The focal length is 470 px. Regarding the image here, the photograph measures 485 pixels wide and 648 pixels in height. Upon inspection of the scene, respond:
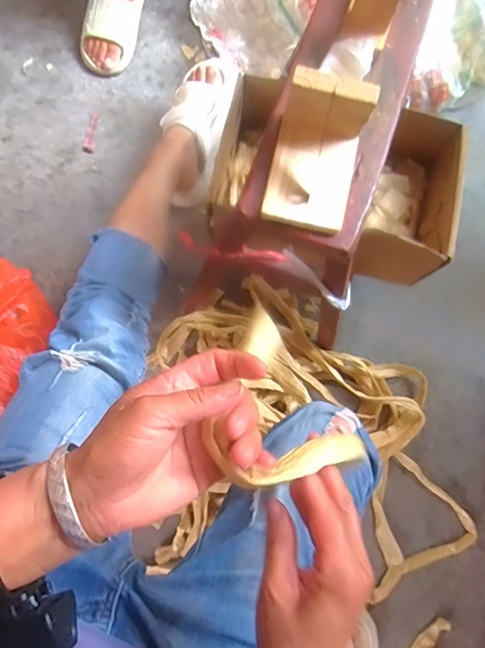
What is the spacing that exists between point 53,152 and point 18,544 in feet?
2.853

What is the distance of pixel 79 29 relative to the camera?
1.018 m

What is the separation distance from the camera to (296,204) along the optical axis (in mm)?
437

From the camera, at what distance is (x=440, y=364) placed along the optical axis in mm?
857

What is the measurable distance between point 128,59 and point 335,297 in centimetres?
71.4

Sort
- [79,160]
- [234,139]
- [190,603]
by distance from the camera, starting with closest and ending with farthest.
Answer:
[190,603] < [234,139] < [79,160]

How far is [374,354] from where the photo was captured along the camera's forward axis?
86.4 centimetres

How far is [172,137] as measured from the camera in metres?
0.803

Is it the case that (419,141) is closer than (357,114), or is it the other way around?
(357,114)

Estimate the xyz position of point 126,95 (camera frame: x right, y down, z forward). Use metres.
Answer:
(-0.241, -0.474, 0.987)

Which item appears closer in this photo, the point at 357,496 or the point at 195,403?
the point at 195,403

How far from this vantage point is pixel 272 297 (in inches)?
32.96

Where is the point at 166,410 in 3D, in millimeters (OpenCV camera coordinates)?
(-43, 49, 270)

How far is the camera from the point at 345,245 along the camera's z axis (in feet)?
1.457

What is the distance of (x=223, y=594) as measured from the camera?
418 millimetres

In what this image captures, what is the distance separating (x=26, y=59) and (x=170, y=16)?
31.8cm

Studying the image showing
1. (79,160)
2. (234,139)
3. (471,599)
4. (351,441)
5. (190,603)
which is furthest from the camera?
(79,160)

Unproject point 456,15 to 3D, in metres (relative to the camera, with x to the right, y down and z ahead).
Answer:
(0.410, -0.589, 0.912)

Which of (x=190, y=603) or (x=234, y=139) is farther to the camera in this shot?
(x=234, y=139)

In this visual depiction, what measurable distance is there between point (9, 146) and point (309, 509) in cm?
95.6

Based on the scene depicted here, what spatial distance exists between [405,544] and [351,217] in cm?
60.5

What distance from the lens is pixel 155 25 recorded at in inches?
40.13

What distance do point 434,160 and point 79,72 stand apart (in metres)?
0.734
